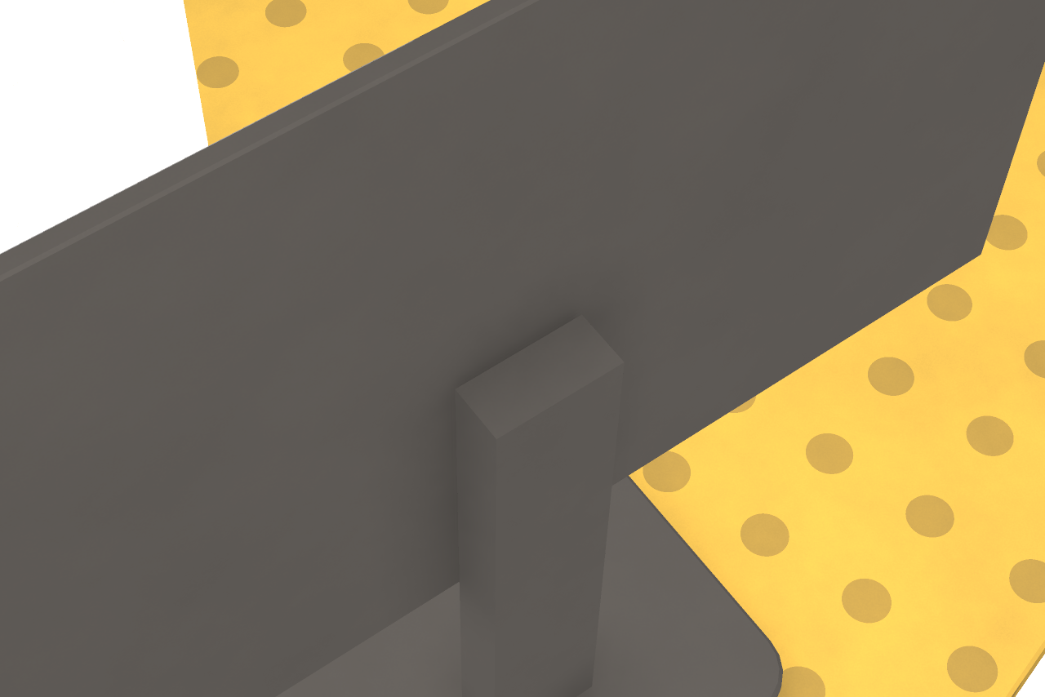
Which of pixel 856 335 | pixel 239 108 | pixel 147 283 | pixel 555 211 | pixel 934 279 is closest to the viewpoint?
pixel 147 283

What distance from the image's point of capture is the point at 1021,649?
3.232ft

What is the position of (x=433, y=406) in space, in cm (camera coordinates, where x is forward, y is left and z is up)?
(73.1, 3.1, -2.0)

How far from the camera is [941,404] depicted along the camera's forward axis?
106.1 cm

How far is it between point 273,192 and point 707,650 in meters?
0.46

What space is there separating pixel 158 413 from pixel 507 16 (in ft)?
0.52

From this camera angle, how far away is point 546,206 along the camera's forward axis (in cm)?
68.1

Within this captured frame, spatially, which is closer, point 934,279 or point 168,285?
point 168,285

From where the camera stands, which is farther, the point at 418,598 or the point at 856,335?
the point at 856,335

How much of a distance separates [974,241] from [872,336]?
15.7 cm

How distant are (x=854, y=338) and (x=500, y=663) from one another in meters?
0.31

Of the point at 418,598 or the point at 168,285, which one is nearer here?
the point at 168,285

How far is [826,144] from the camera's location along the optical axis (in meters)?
0.77

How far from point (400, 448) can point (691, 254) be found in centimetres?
13.0

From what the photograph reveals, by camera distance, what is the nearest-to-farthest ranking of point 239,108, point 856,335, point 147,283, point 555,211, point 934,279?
point 147,283 < point 555,211 < point 934,279 < point 856,335 < point 239,108

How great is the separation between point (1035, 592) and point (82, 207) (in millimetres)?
484

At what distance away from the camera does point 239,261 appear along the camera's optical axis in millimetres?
598

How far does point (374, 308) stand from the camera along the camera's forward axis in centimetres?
66.1

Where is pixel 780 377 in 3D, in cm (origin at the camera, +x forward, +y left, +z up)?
(90.8, -11.2, -1.3)

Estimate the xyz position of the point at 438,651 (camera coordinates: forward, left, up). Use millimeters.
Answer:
(969, 39, -140)

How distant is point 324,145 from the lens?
58.3cm

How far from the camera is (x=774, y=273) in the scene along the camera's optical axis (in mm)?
827

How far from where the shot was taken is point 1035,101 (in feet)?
3.85
